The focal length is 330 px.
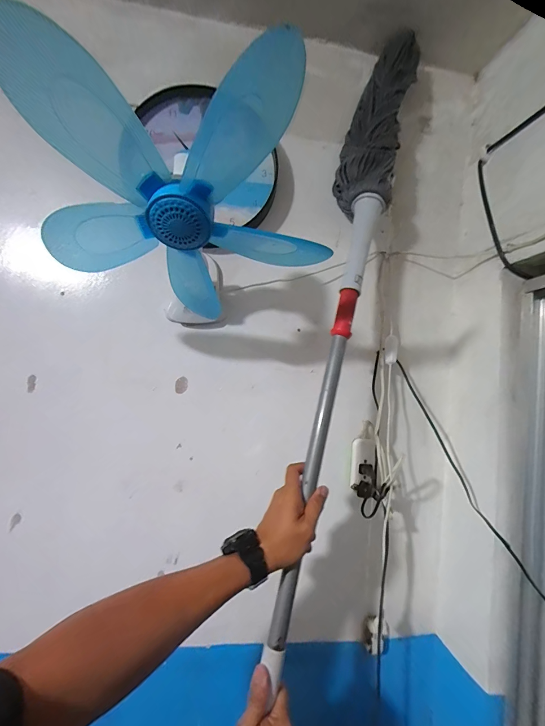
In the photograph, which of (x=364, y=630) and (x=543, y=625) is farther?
(x=364, y=630)

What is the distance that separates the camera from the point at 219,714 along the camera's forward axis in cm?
62.0

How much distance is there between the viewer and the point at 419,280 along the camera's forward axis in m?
0.700

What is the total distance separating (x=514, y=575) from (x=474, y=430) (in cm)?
24.2

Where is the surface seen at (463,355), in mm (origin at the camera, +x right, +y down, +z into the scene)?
(390, -14, 665)

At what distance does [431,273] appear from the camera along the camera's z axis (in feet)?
2.298

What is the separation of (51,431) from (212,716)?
62.0 cm

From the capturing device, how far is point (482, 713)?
2.157ft

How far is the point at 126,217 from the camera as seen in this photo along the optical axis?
0.374m

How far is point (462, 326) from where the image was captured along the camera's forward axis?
0.666 metres

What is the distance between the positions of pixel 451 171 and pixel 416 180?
0.274 ft

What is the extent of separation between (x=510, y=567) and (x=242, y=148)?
0.744m

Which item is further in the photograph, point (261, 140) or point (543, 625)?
point (543, 625)

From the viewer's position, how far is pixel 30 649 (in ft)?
0.942

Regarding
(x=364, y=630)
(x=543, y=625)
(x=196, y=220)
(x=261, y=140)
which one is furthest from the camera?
(x=364, y=630)

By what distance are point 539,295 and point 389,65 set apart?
0.516 m

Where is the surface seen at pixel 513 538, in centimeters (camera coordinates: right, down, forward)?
(41.4, 30.1, 55.8)

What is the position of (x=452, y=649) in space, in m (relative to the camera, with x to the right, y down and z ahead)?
(0.346, 0.551, 0.625)

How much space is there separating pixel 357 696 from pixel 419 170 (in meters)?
1.097

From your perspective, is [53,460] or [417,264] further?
[417,264]

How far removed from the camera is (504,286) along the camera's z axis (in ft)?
1.928

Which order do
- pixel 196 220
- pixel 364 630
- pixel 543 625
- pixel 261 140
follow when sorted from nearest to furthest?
pixel 261 140 → pixel 196 220 → pixel 543 625 → pixel 364 630

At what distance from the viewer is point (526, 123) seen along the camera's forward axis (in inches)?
22.71
